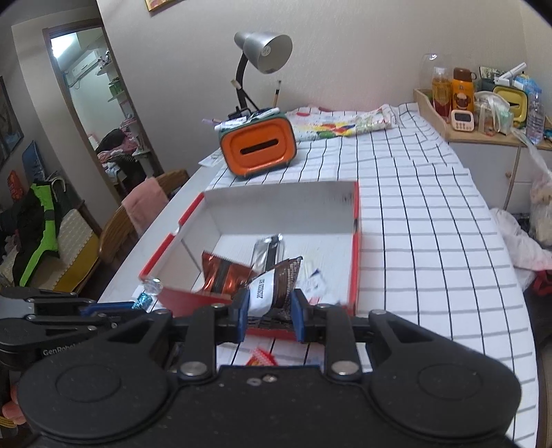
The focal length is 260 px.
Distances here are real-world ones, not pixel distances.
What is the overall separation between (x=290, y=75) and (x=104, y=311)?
1.001 meters

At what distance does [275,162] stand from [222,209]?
25.5 cm

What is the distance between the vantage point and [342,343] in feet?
0.226

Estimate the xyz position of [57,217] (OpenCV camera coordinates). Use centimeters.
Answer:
(-157.3, -12.0, 139.5)

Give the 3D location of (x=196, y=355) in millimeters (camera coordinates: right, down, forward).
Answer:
(-20, 32, 61)

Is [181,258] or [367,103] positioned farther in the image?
[367,103]

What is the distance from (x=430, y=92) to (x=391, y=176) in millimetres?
470

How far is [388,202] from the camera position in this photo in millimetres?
471

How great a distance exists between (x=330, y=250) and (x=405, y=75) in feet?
2.638

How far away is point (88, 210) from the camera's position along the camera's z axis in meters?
1.713

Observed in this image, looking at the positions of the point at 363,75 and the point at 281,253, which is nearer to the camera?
the point at 281,253

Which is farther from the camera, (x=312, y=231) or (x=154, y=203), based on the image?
(x=154, y=203)

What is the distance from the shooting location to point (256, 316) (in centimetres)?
12.9

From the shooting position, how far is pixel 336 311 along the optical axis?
94mm

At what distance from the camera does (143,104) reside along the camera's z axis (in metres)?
1.057

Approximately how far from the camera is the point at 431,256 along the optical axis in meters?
0.351

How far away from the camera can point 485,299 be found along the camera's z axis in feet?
0.862

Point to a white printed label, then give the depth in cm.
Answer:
(262, 293), 13.1 cm
